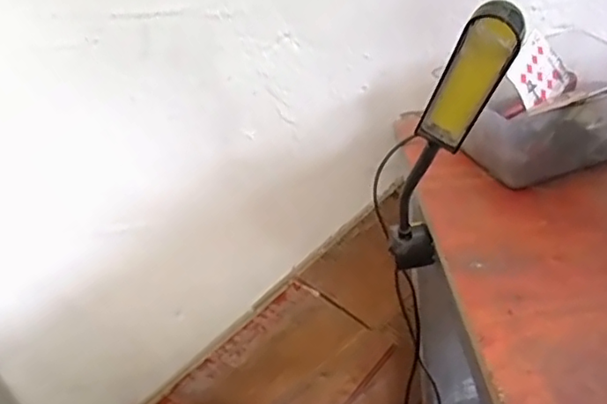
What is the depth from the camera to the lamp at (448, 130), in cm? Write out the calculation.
Edge pixels: (507, 0), (397, 267)
Actual size across the line of sight ≈ 17.1 cm
Size in pixels = √((507 − 397)² + (267 − 0)²) = 289 px
Focal length ≈ 620 px
Distance from the camera = focal length × actual size / size in pixels = 620 × 17.1 / 289 = 36.7 cm
